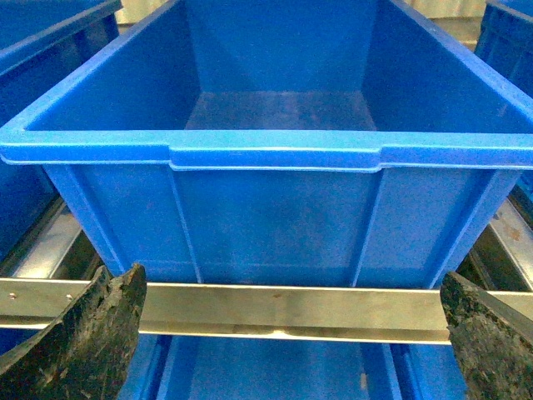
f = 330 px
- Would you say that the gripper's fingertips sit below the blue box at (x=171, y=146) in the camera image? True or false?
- True
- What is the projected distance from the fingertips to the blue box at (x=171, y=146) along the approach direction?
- 9.8 centimeters
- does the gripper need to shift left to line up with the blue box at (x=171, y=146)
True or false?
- True
